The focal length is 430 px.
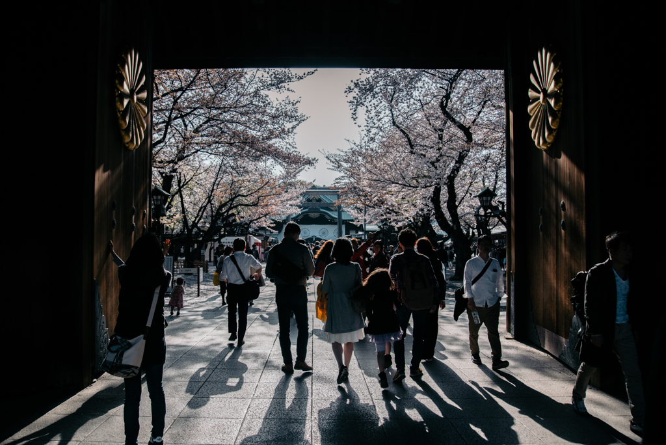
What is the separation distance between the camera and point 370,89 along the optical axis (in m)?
17.5

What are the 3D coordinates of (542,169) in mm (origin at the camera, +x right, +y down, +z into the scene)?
(2956, -747, 6035)

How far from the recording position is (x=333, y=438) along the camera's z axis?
327cm

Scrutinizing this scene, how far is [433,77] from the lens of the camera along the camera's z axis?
594 inches

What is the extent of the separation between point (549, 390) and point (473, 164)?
13.7 meters

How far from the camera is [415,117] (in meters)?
16.9

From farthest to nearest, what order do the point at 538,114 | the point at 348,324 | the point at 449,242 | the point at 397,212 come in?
the point at 449,242, the point at 397,212, the point at 538,114, the point at 348,324

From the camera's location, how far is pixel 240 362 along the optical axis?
552cm

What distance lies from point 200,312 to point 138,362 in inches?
296

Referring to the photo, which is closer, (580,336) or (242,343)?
(580,336)

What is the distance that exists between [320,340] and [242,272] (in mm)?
1774

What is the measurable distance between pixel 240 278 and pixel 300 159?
51.4 ft

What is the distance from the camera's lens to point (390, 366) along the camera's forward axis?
5.41 m

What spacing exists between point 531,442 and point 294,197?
99.4 feet

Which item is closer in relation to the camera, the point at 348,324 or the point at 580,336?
the point at 580,336

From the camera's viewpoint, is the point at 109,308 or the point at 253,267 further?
the point at 253,267

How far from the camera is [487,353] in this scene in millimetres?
6047

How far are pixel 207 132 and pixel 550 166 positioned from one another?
38.1 ft

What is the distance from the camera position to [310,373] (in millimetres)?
5074

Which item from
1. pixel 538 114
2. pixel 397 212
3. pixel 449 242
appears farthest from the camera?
pixel 449 242

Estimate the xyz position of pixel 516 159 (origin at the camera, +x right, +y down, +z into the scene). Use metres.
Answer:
(2.87, -0.99, 6.71)

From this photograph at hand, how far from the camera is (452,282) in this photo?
1848cm

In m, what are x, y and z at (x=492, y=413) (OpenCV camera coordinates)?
(1.42, 1.71, 3.83)
